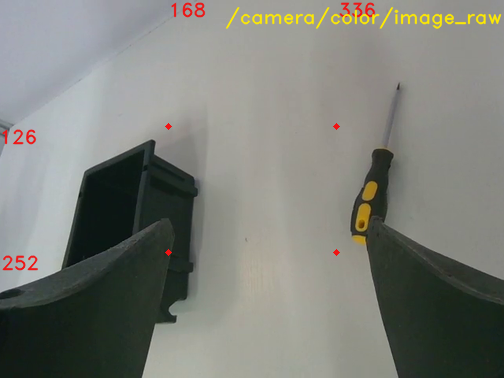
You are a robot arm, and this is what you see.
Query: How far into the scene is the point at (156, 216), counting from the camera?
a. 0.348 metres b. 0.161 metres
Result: a. 0.348 metres
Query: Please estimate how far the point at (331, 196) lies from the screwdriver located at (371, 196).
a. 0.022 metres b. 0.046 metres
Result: b. 0.046 metres
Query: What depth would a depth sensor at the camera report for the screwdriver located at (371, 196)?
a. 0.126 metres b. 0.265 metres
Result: b. 0.265 metres
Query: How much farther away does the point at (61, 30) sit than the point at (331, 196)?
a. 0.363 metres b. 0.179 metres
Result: a. 0.363 metres
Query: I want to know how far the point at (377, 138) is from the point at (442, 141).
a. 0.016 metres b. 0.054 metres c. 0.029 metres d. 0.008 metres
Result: b. 0.054 metres
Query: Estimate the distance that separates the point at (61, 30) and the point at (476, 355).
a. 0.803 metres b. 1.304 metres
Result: a. 0.803 metres
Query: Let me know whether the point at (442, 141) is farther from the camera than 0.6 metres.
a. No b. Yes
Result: a. No
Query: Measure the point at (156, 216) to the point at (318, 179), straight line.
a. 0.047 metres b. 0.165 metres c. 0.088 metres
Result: b. 0.165 metres
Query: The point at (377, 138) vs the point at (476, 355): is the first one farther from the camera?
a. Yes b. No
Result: a. Yes
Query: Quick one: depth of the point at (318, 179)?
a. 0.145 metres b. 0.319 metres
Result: b. 0.319 metres
